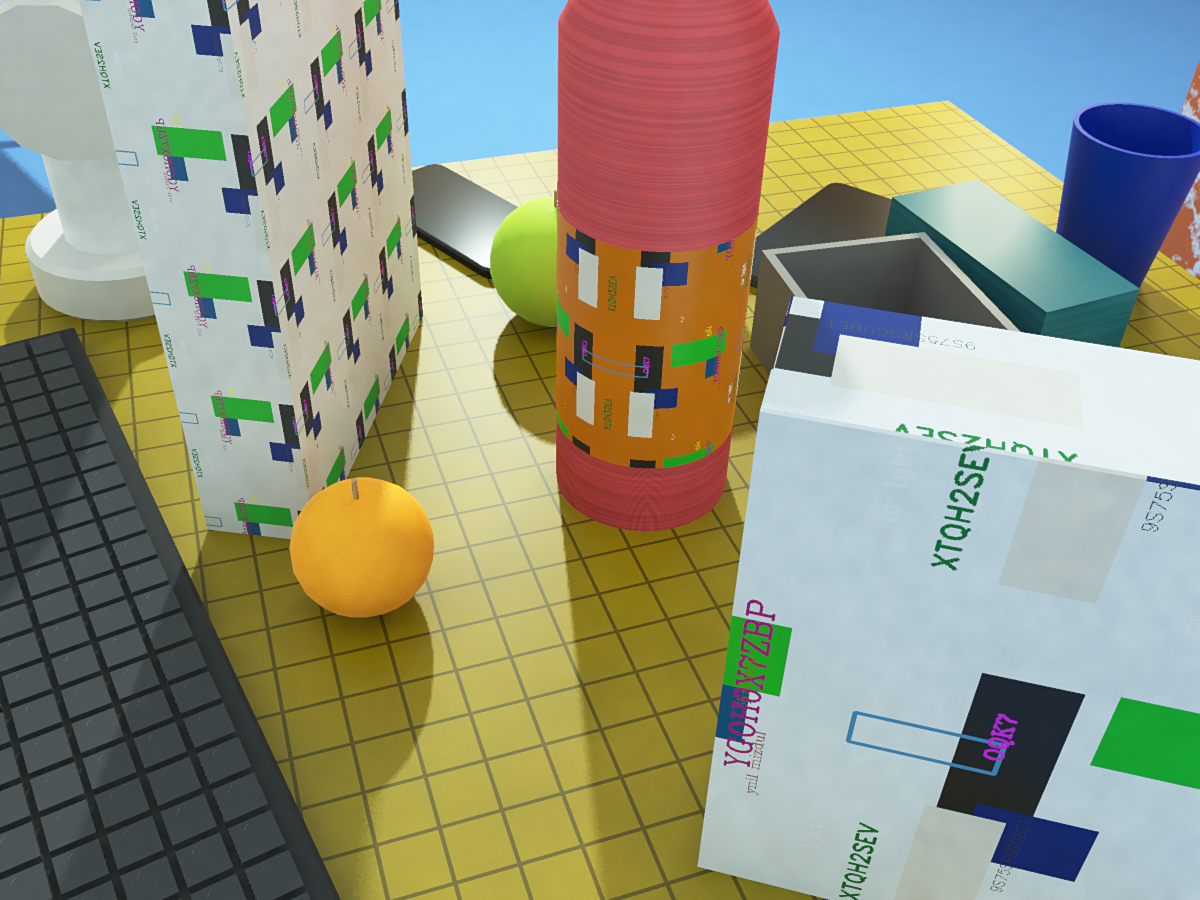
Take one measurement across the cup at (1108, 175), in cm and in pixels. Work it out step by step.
Physical size ≈ 7.3 cm
Edge pixels: (1068, 155), (1179, 210)
Apparent size = √((1179 - 1068)² + (210 - 155)²) = 124 px
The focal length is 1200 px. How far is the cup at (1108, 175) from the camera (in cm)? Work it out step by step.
Distance from the camera = focal length · physical size / apparent size = 1200 · 7.3 / 124 = 70.6 cm
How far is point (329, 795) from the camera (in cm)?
46.5
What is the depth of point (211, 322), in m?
0.501
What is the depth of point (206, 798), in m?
0.446
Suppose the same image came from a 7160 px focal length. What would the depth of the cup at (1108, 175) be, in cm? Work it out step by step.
Distance from the camera = focal length · physical size / apparent size = 7160 · 7.3 / 124 = 421.5 cm
